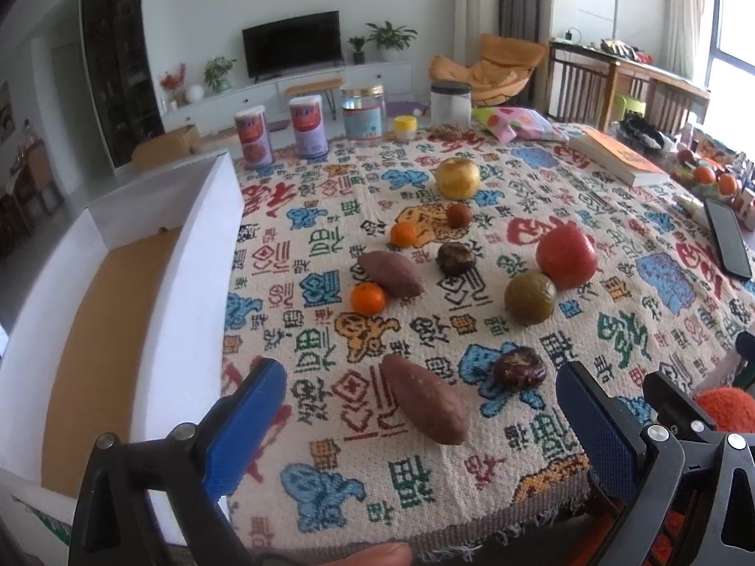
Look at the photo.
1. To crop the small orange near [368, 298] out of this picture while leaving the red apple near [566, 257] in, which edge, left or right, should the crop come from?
left
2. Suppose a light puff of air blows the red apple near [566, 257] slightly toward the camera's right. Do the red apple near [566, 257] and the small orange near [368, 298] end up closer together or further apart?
further apart
